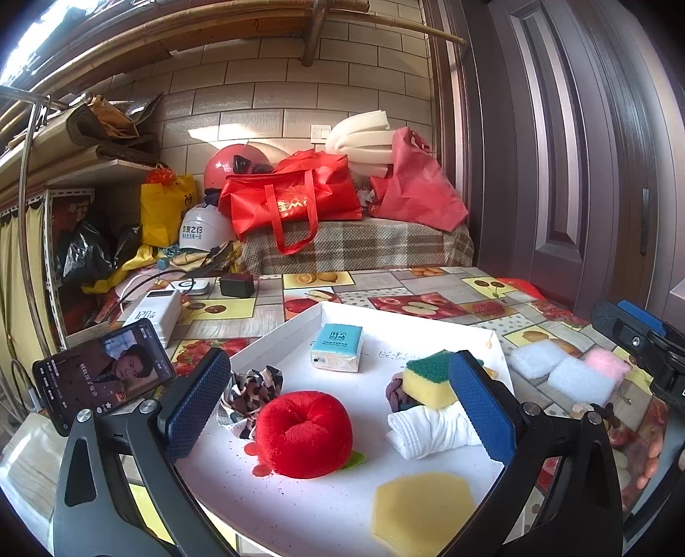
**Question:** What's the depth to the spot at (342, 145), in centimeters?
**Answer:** 78.2 centimeters.

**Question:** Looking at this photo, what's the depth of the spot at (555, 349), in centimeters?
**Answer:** 26.8 centimeters.

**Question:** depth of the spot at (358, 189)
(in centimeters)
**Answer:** 93.1 centimeters.

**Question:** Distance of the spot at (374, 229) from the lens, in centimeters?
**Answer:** 77.2 centimeters.

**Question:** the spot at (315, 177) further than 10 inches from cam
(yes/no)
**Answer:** Yes.

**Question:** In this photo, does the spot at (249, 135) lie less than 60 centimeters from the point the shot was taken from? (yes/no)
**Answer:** No.

